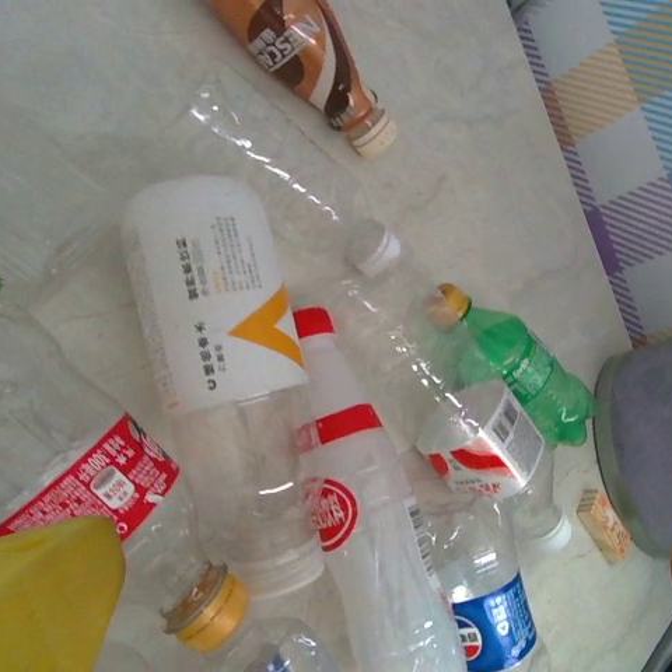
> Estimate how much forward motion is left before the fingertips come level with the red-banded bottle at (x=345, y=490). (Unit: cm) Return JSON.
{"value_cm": 14}
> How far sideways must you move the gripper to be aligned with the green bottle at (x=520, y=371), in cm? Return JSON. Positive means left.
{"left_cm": -9}
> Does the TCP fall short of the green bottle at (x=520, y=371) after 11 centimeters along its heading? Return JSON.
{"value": true}
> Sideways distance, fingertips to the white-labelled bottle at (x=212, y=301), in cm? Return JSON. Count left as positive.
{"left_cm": 7}
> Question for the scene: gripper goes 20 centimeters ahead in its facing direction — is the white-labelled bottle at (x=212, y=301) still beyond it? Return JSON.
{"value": false}
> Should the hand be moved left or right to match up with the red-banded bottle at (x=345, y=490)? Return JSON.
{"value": "left"}
